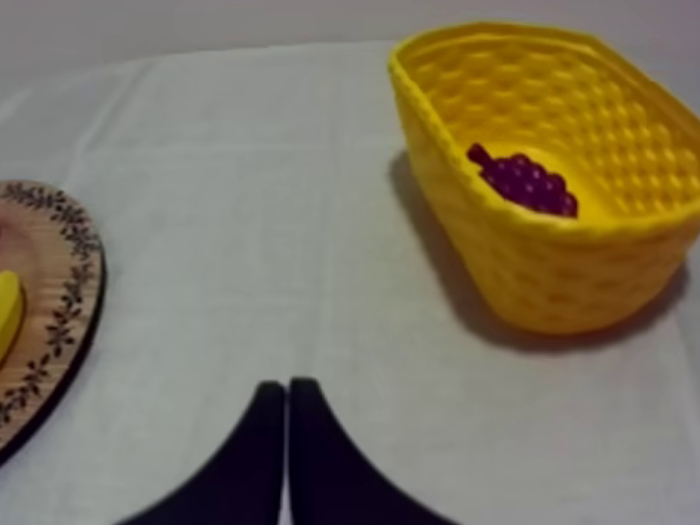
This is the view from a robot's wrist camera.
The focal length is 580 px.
Question: How much distance lies between the spot at pixel (14, 129) and the yellow latticed basket at pixel (537, 254), point to point?
Answer: 51.8 cm

Question: what is distance of the spot at pixel (163, 175) to the camera
Answer: 43.9 cm

Question: Now determine: the spot at pixel (163, 381) or the yellow latticed basket at pixel (537, 254), which is farther from the camera?
Answer: The spot at pixel (163, 381)

Question: Tell me the distance between the spot at pixel (163, 381) and the spot at pixel (387, 346).
Answer: 12.7 cm

Question: How long would a straight line from the spot at pixel (163, 175) to the spot at pixel (536, 286) be?
Answer: 30.1 cm

Question: Length of the straight line joining the spot at pixel (482, 232) and the spot at pixel (634, 470)?
Answer: 14.9 cm

